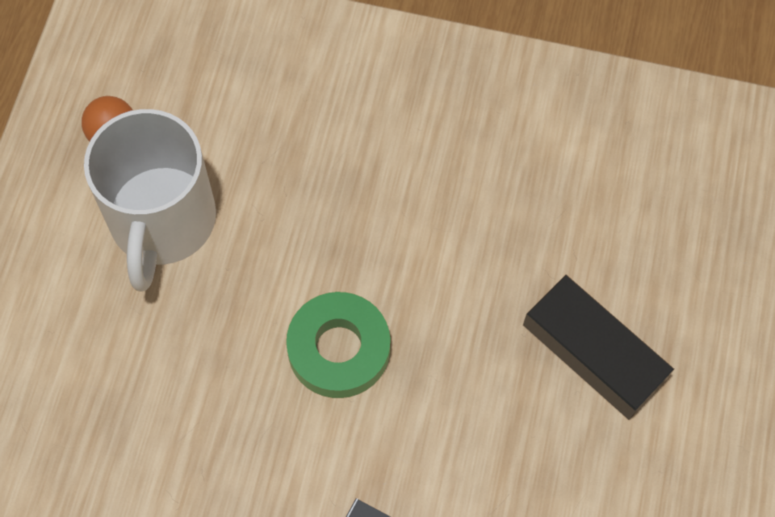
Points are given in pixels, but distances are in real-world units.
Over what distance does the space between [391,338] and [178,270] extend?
0.161 m

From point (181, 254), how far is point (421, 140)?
199 mm

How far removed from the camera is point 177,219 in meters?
0.893

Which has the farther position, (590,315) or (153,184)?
(153,184)

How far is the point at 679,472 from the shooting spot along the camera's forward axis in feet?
2.947

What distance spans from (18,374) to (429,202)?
31.7 centimetres

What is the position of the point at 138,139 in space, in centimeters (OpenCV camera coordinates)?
(-17.5, -8.4, 93.0)

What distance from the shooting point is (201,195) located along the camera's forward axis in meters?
0.903

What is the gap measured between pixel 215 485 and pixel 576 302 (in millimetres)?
277

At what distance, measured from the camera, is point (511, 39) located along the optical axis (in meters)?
1.026

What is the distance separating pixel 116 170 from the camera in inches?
37.23

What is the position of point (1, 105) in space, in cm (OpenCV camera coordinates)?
(-58.4, -23.1, 199.5)

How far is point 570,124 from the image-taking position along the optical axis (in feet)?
3.275

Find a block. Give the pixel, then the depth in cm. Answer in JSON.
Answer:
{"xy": [597, 346], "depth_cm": 90.4}

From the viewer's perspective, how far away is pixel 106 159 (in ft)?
3.023

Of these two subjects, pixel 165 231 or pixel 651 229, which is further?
pixel 651 229

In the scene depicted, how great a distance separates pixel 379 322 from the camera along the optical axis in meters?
0.916
